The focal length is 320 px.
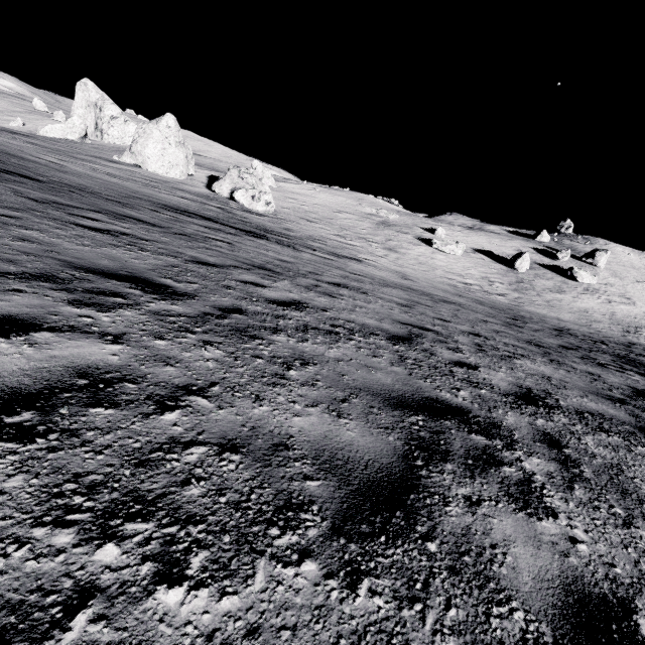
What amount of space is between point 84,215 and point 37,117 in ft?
222

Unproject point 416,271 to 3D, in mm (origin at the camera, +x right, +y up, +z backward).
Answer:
(7971, 4305, -27281)

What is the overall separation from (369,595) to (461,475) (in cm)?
135

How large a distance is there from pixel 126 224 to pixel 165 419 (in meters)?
7.49

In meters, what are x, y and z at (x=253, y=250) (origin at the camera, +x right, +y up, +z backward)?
(-2.27, 2.37, -10.60)

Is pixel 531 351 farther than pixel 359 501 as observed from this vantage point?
Yes

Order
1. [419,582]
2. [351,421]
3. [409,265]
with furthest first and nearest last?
1. [409,265]
2. [351,421]
3. [419,582]

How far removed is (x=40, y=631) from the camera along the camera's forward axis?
0.98 m

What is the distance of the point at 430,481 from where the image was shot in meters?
2.26

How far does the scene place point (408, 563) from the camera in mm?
1594

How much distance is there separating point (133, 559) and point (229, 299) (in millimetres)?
3805

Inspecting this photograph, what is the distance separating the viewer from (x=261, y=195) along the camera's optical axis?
24547 mm

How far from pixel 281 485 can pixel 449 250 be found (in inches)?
1455

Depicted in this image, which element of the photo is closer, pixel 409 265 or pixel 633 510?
pixel 633 510

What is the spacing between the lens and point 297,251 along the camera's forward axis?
14.6 metres

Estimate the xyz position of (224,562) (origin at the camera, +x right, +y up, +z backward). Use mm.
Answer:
(-405, -991, -1329)

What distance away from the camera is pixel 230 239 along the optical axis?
37.0 ft

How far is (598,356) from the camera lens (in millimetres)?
12625

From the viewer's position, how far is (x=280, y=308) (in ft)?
17.1

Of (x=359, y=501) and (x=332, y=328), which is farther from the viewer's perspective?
(x=332, y=328)

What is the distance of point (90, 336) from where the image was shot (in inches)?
102

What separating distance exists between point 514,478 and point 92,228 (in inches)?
303

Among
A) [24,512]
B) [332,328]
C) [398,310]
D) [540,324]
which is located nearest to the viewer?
[24,512]
